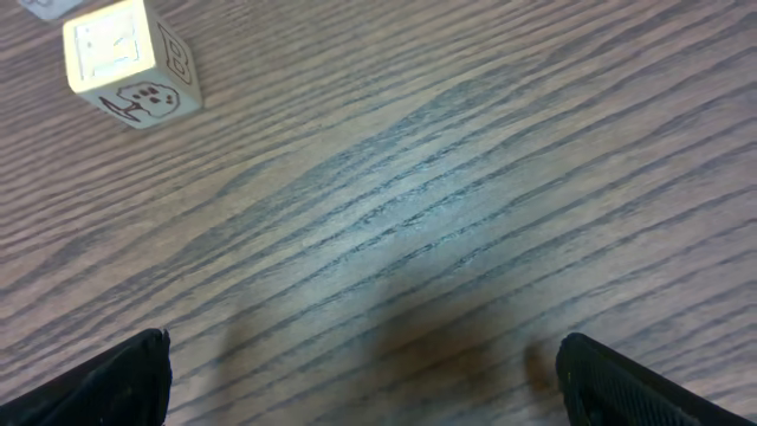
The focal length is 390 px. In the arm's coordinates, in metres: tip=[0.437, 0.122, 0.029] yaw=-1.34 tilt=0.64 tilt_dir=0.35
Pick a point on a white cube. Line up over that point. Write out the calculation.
White cube: at (130, 60)
Going straight down, the gripper lands at: (383, 335)
Error right in the picture ~ -0.083 m
Error up in the picture ~ 0.088 m
Picture right, in the arm's axes = (cos(yaw), sin(yaw)) = (cos(-1.34), sin(-1.34)) = (0.229, -0.973)
Picture up, in the arm's axes = (-sin(yaw), cos(yaw)) = (0.973, 0.229)
Move = error right * picture right + error up * picture up = -0.083 * (0.229, -0.973) + 0.088 * (0.973, 0.229) = (0.067, 0.101) m
New position = tip + move = (0.437, 0.122) + (0.067, 0.101) = (0.504, 0.223) m
Length of the move = sqrt(0.067**2 + 0.101**2) = 0.121 m
Lined up already (within 0.02 m)? 0.121 >= 0.02, so no
